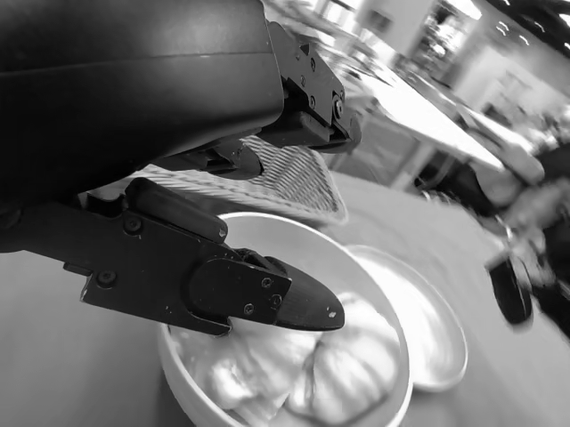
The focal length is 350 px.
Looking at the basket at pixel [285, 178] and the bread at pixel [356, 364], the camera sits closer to the bread.
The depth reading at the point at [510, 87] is 462 cm.
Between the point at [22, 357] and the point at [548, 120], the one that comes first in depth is the point at [22, 357].
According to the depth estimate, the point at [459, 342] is 45 cm from the camera.
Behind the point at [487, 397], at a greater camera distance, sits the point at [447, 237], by 30 cm.
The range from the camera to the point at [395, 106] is 132 cm.
